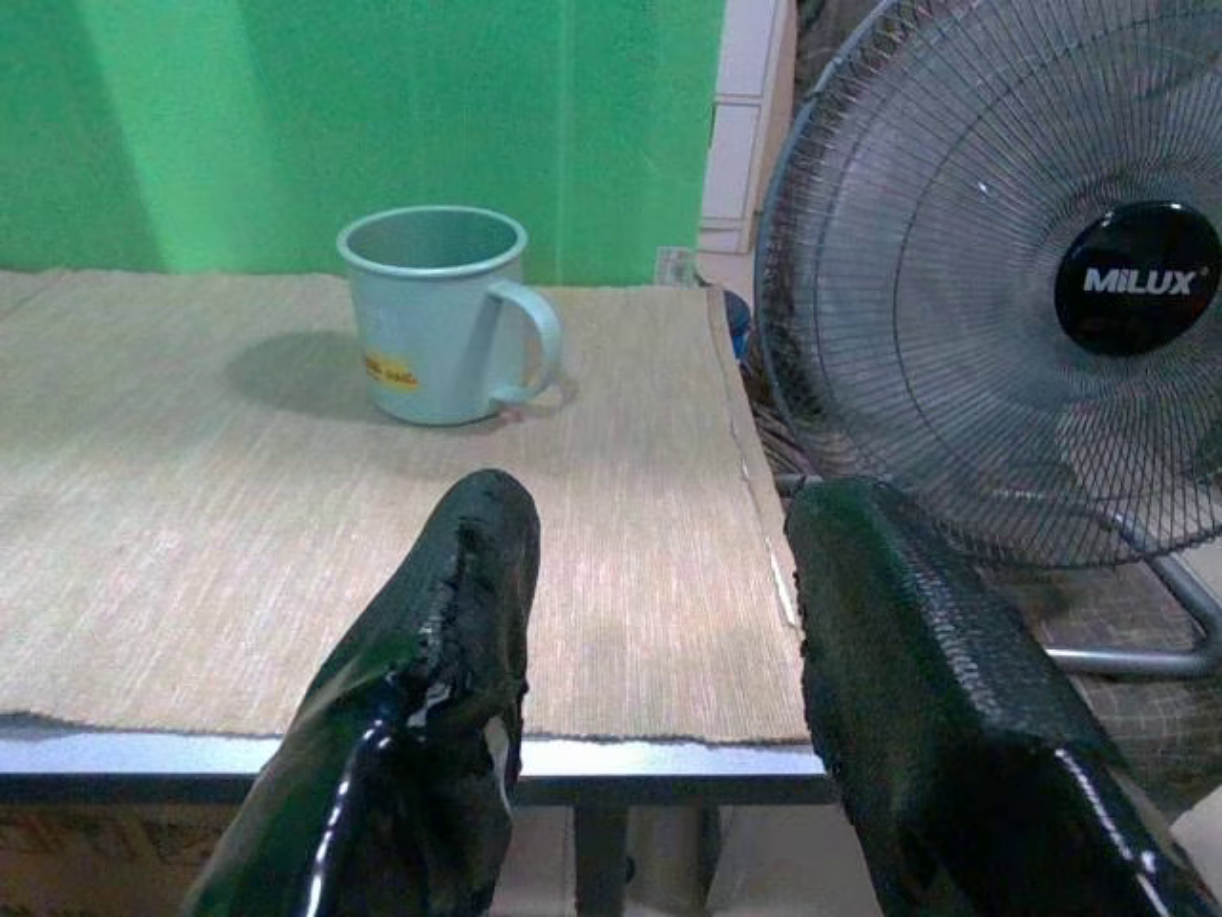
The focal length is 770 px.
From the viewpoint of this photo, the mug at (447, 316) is 0.319 metres away.
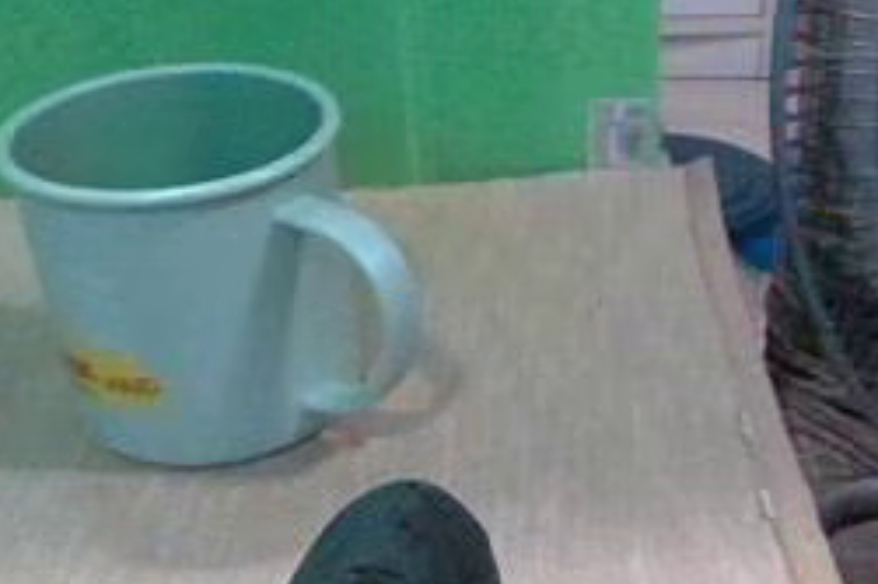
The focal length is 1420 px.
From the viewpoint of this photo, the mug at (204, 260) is 0.321 metres away.
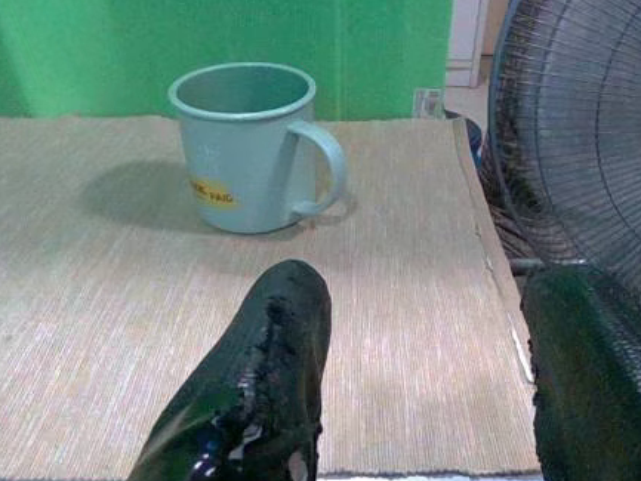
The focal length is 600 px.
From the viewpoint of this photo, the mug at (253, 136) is 0.314 metres away.
